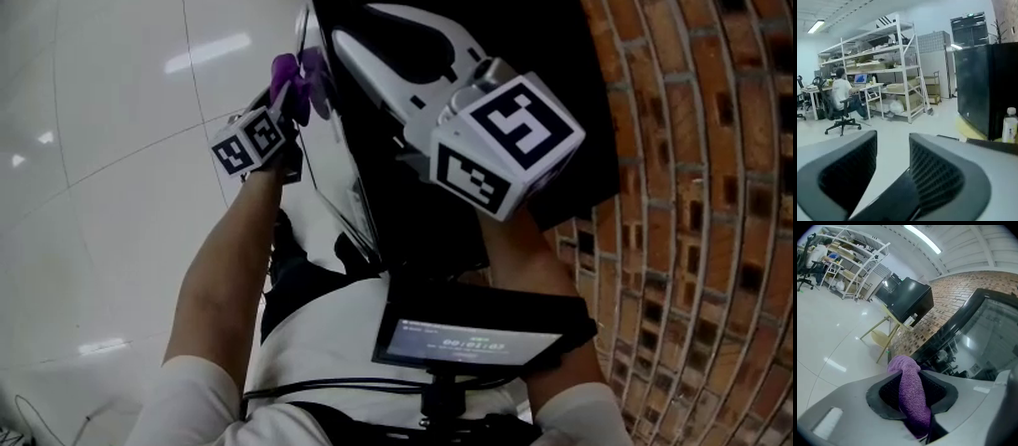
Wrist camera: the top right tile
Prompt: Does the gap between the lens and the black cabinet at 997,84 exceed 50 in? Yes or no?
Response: No.

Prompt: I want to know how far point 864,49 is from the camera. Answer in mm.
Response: About 3146 mm.

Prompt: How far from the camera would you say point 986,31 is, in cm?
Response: The depth is 300.2 cm.

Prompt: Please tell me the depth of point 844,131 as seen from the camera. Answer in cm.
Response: Around 258.8 cm.

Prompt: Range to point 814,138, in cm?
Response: Estimated at 233.4 cm.

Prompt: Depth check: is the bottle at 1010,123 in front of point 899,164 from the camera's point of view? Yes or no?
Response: Yes.

